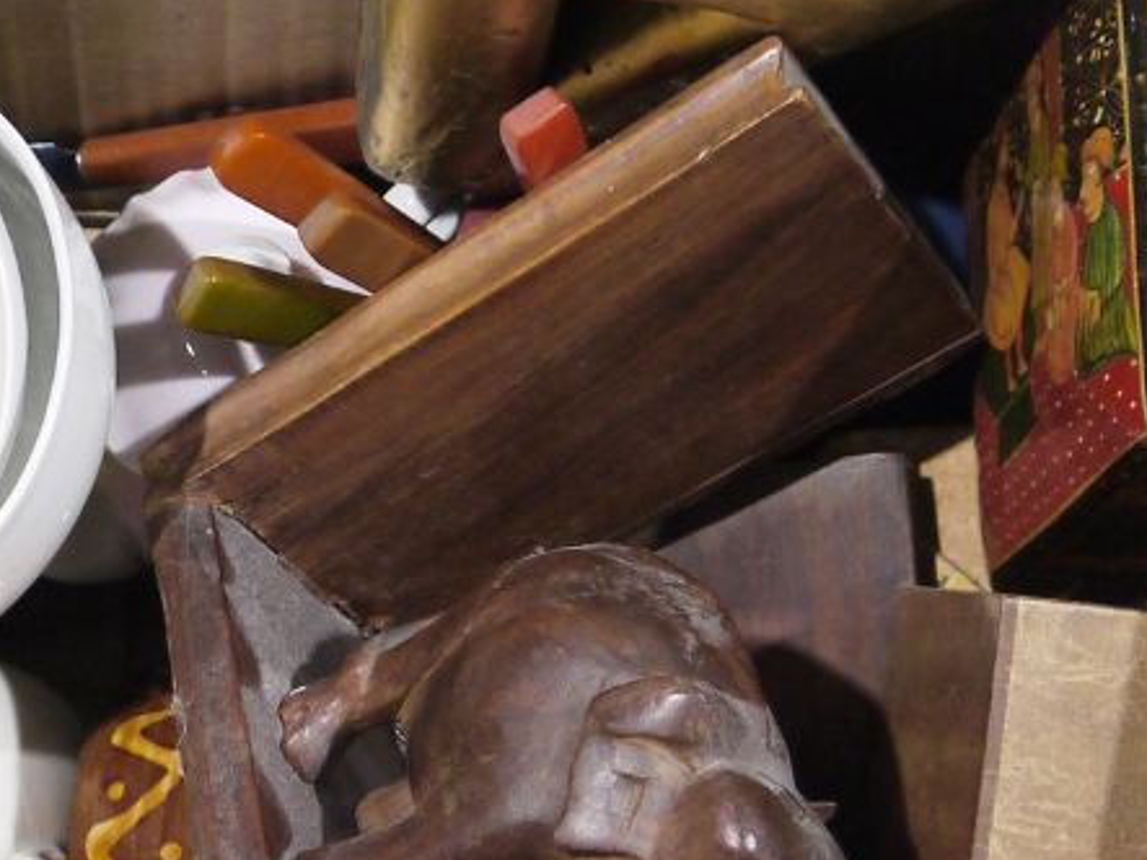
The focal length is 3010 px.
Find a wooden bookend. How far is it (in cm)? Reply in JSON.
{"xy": [589, 353], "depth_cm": 54.6}
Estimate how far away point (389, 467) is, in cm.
55.4
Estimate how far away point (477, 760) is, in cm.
49.0
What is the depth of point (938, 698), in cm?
55.2
